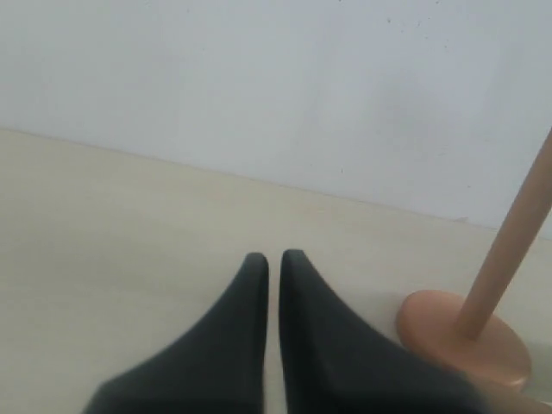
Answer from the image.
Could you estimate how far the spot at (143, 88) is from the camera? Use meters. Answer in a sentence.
The spot at (143, 88) appears at a camera distance of 0.62 meters.
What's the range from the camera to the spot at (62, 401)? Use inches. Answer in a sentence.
The distance between the lens and the spot at (62, 401) is 11 inches.
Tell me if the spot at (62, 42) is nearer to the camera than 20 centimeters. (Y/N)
N
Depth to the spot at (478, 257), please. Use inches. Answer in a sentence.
The distance between the lens and the spot at (478, 257) is 24 inches.
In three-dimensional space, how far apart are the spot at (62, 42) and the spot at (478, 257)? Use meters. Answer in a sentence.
The estimated distance from the spot at (478, 257) to the spot at (62, 42) is 0.65 meters.
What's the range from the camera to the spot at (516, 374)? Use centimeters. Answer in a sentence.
The range from the camera to the spot at (516, 374) is 39 centimeters.
